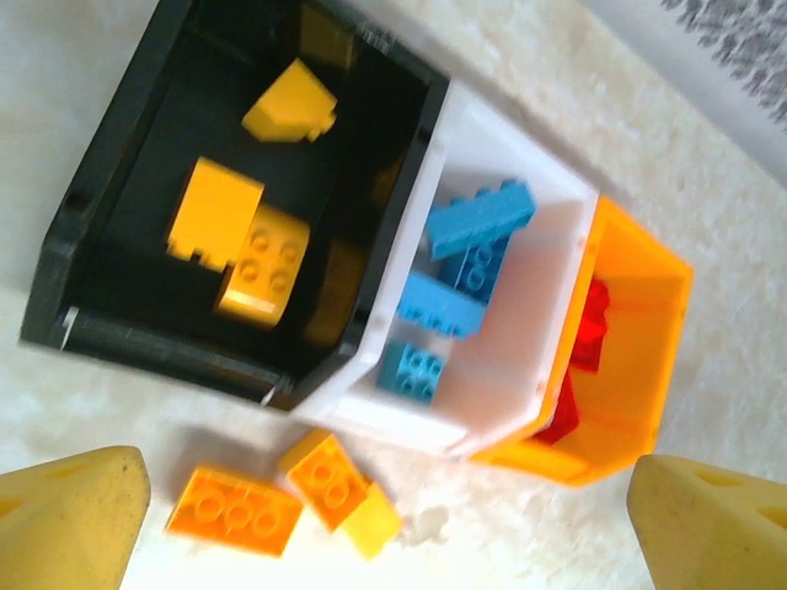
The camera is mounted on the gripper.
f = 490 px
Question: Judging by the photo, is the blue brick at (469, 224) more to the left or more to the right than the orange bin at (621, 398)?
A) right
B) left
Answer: B

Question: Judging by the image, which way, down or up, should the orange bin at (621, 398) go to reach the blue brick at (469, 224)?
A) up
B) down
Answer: A

